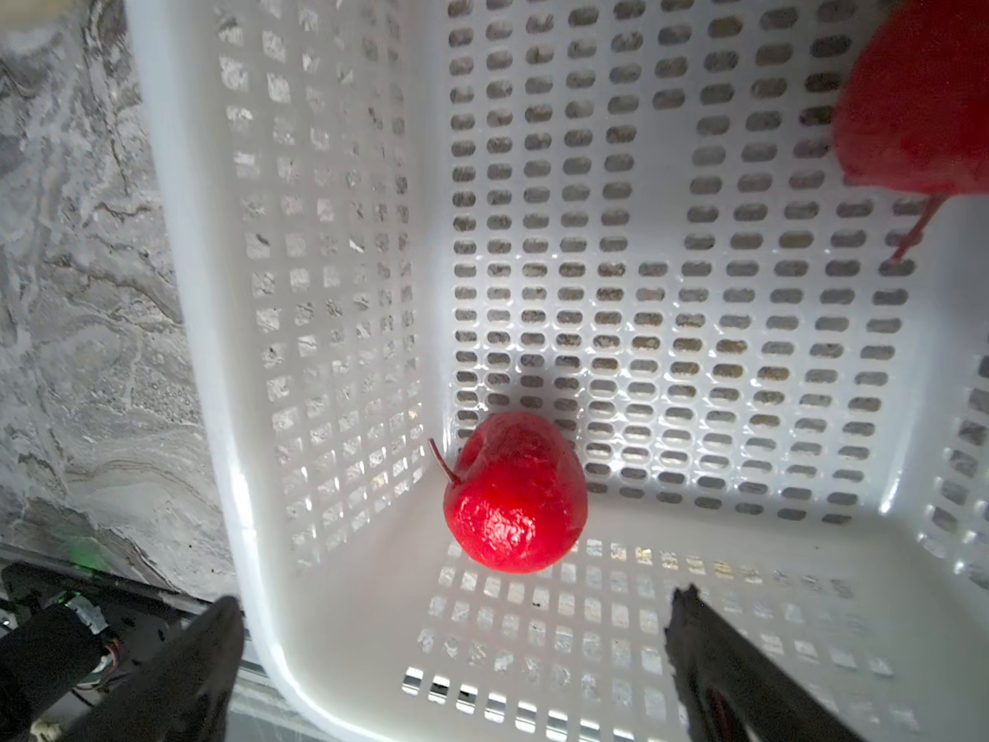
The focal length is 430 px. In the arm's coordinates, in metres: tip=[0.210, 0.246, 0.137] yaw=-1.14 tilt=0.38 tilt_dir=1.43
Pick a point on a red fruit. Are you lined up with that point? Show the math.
Red fruit: at (515, 496)
Spot straight below the gripper: (514, 468)
Error right in the image ≈ 0.001 m
Error up in the image ≈ -0.008 m
Image right, in the arm's axes = (cos(yaw), sin(yaw)) = (cos(-1.14), sin(-1.14)) = (0.418, -0.909)
Image up, in the arm's axes = (-sin(yaw), cos(yaw)) = (0.909, 0.418)
Move = error right * image right + error up * image up = 0.001 * (0.418, -0.909) + (-0.008) * (0.909, 0.418) = (-0.007, -0.004) m
Target = tip + move = (0.210, 0.246) + (-0.007, -0.004) = (0.203, 0.242) m
Length of the move = sqrt((-0.007)^2 + (-0.004)^2) = 0.008 m
Lined up (within 0.02 m)? 0.008 < 0.02, so yes
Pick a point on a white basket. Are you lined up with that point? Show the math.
White basket: at (498, 204)
Spot straight below the gripper: (514, 468)
Error right in the image ≈ -0.021 m
Error up in the image ≈ 0.091 m
Image right, in the arm's axes = (cos(yaw), sin(yaw)) = (cos(-1.14), sin(-1.14)) = (0.418, -0.909)
Image up, in the arm's axes = (-sin(yaw), cos(yaw)) = (0.909, 0.418)
Move = error right * image right + error up * image up = -0.021 * (0.418, -0.909) + 0.091 * (0.909, 0.418) = (0.074, 0.057) m
Target = tip + move = (0.210, 0.246) + (0.074, 0.057) = (0.284, 0.303) m
Length of the move = sqrt(0.074^2 + 0.057^2) = 0.093 m
Lined up (within 0.02 m)? 0.093 >= 0.02, so no
